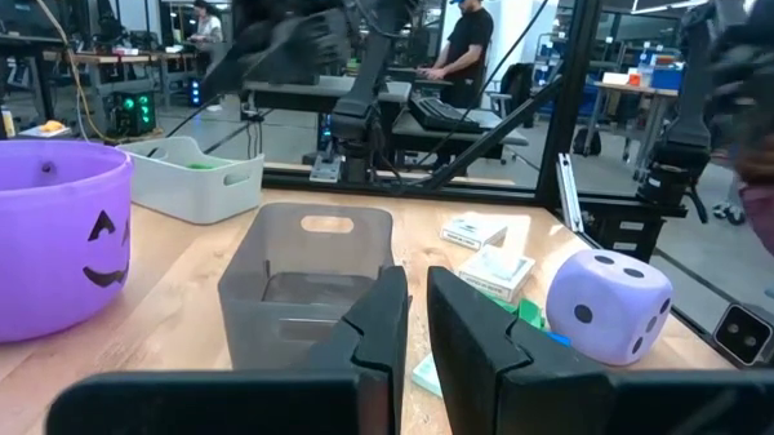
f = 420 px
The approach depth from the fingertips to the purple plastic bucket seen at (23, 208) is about 17 centimeters.
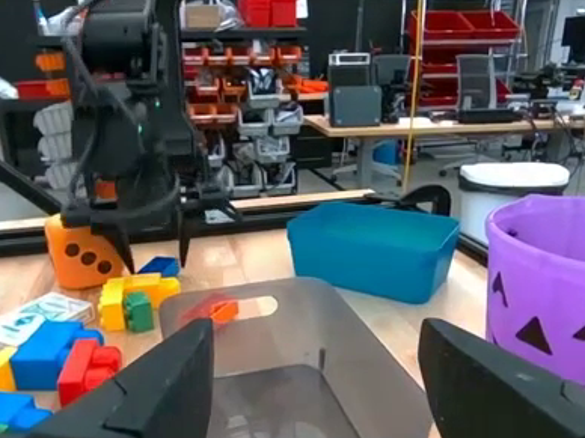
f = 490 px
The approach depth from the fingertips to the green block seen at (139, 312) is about 33 centimeters.
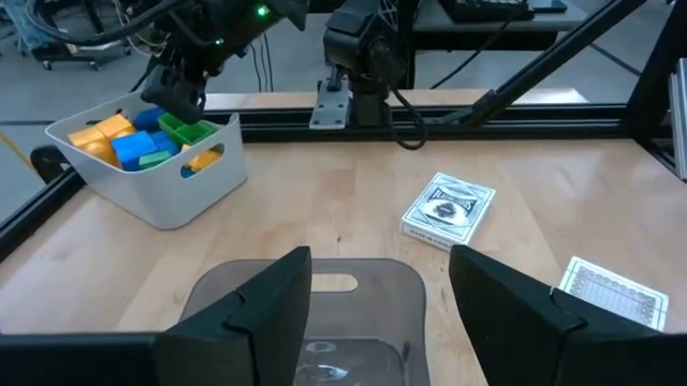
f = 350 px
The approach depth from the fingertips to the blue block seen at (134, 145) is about 28 centimeters.
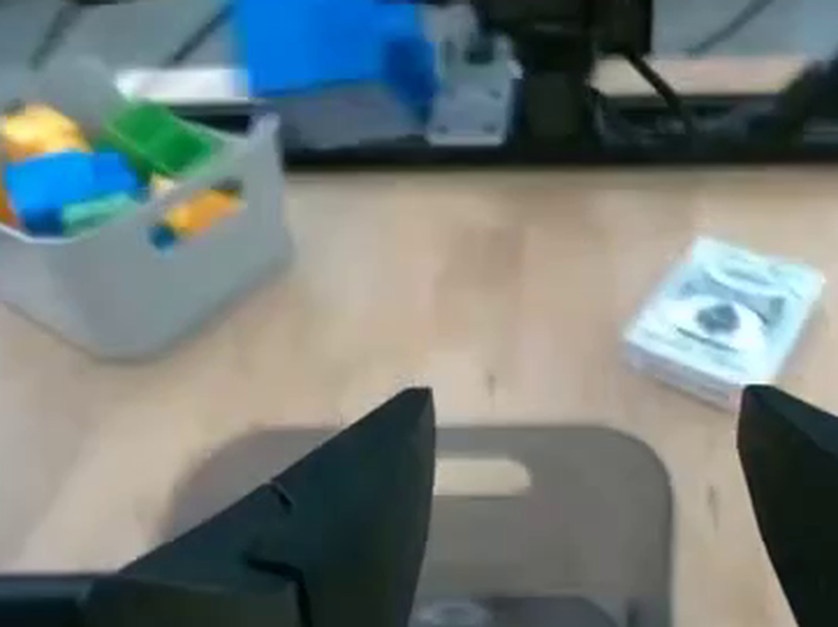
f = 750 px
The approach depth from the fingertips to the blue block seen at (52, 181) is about 28 centimeters.
